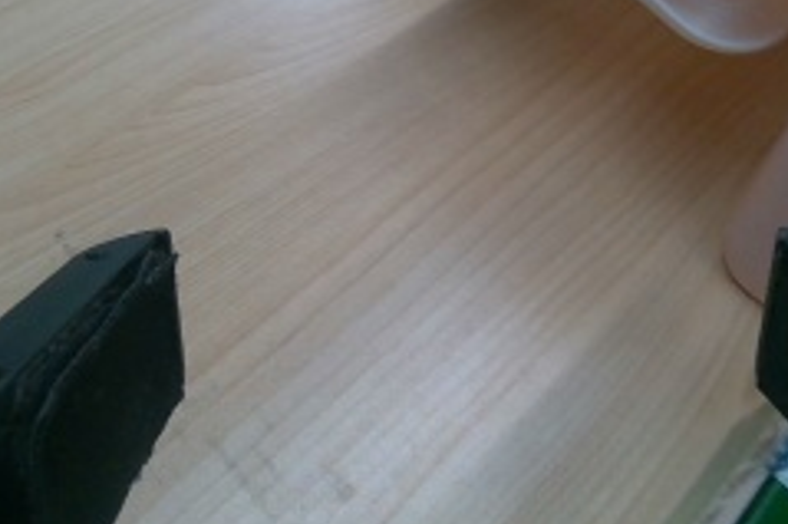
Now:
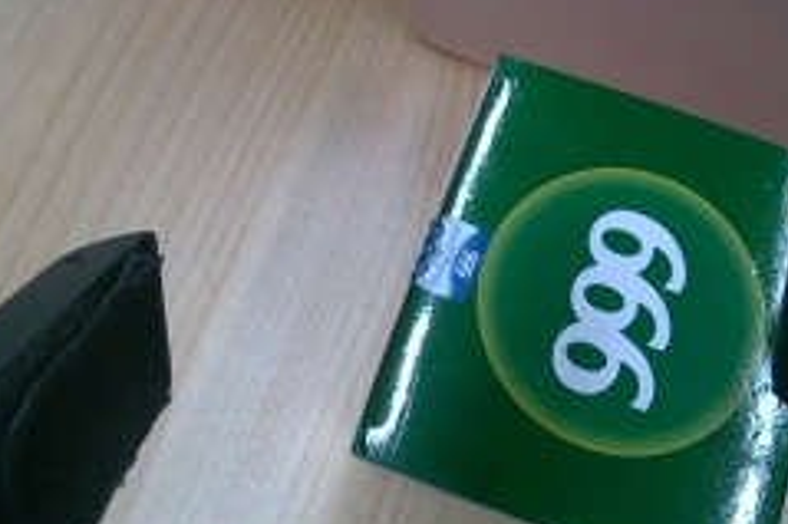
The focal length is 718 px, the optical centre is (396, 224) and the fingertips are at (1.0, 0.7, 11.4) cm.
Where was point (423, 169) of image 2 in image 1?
[701, 388]
